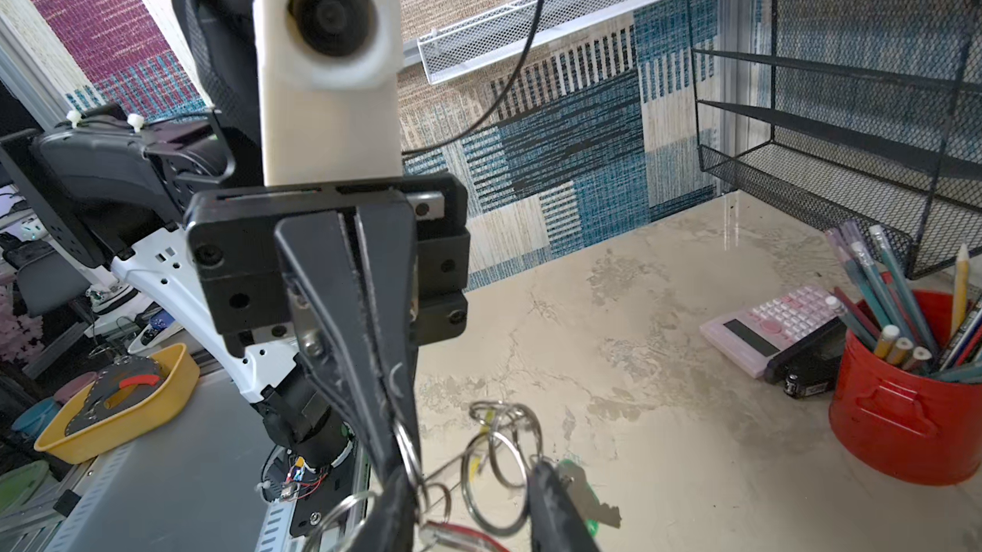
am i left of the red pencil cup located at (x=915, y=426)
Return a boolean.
True
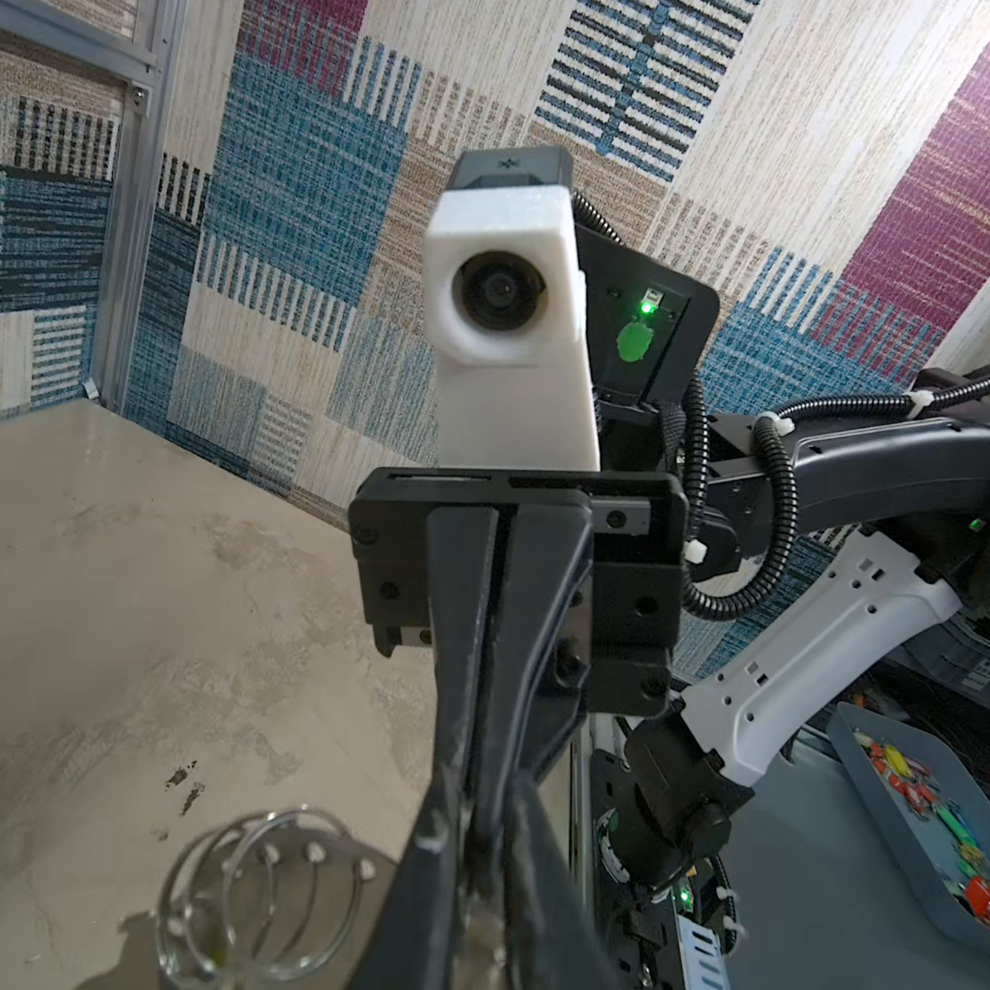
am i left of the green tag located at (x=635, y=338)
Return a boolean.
True
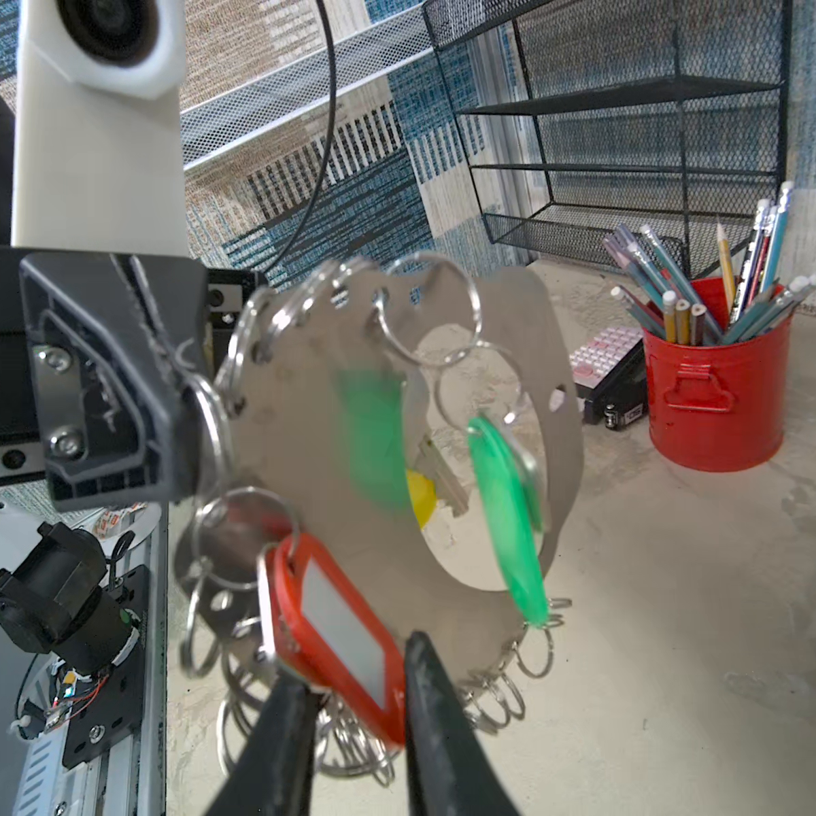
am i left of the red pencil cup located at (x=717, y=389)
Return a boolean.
True
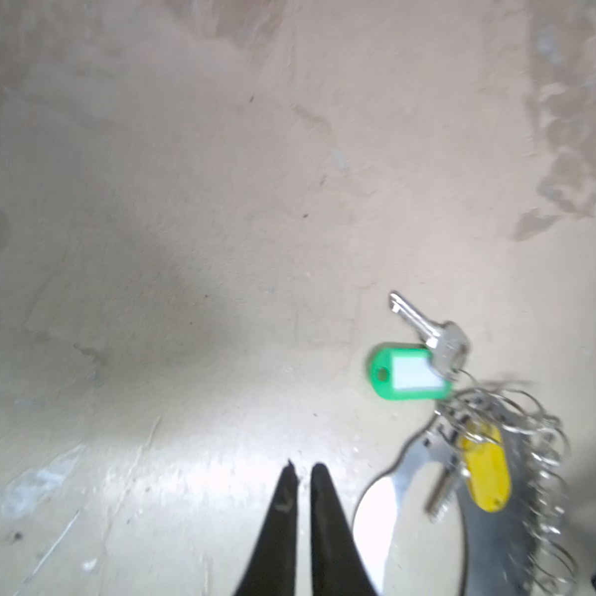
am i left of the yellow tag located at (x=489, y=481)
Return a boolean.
True
